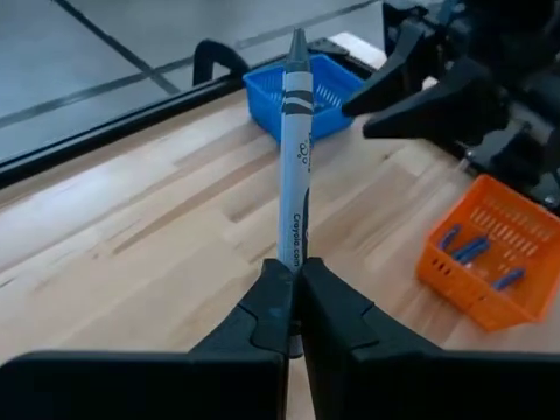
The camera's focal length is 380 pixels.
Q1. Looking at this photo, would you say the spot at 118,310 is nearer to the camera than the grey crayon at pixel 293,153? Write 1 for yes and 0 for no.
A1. 0

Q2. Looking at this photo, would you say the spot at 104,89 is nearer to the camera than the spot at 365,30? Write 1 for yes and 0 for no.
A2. 1

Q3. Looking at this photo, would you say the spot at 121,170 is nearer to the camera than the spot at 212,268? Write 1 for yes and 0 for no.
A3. 0

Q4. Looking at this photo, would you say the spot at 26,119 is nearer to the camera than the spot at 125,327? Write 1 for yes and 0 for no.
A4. 0

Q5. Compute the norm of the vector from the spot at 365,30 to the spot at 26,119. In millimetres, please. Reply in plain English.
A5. Taking depth into account, the spot at 365,30 and the spot at 26,119 are 2440 millimeters apart.

